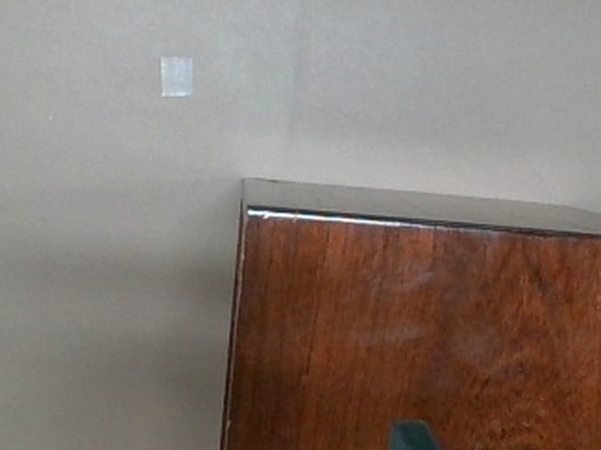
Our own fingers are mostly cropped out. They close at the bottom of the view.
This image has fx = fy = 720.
The distance from the fingertips to the block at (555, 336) is 271 mm.
